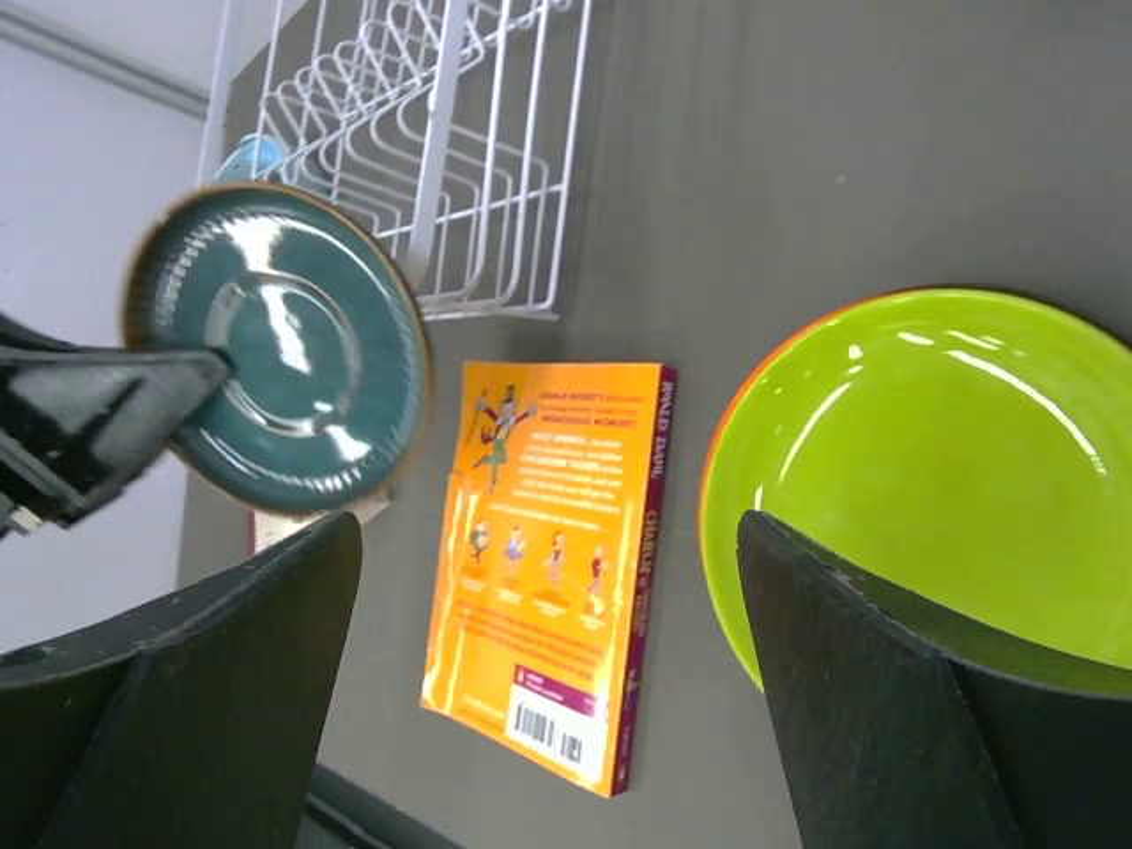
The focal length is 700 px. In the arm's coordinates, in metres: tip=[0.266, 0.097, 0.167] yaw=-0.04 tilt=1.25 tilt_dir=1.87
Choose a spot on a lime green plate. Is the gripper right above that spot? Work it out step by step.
Lime green plate: pixel (938, 432)
Going straight down, the gripper lands at: (845, 555)
Error right in the picture ≈ 0.041 m
Error up in the picture ≈ 0.038 m
Picture right, in the arm's axes = (cos(yaw), sin(yaw)) = (cos(-0.04), sin(-0.04)) = (0.999, -0.040)
Picture up, in the arm's axes = (-sin(yaw), cos(yaw)) = (0.040, 0.999)
Move = error right × picture right + error up × picture up = 0.041 × (0.999, -0.040) + 0.038 × (0.040, 0.999) = (0.042, 0.036) m
Goal = tip + move = (0.266, 0.097) + (0.042, 0.036) = (0.308, 0.133) m
Distance to move = √(0.042² + 0.036²) = 0.055 m
Lined up (within 0.02 m)? 0.055 ≥ 0.02, so no
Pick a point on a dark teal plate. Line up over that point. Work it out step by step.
Dark teal plate: pixel (257, 273)
Going straight down, the gripper lands at: (845, 555)
Error right in the picture ≈ -0.168 m
Error up in the picture ≈ 0.113 m
Picture right, in the arm's axes = (cos(yaw), sin(yaw)) = (cos(-0.04), sin(-0.04)) = (0.999, -0.040)
Picture up, in the arm's axes = (-sin(yaw), cos(yaw)) = (0.040, 0.999)
Move = error right × picture right + error up × picture up = -0.168 × (0.999, -0.040) + 0.113 × (0.040, 0.999) = (-0.163, 0.120) m
Goal = tip + move = (0.266, 0.097) + (-0.163, 0.120) = (0.103, 0.217) m
Distance to move = √((-0.163)² + 0.120²) = 0.202 m
Already lined up (within 0.02 m)? 0.202 ≥ 0.02, so no
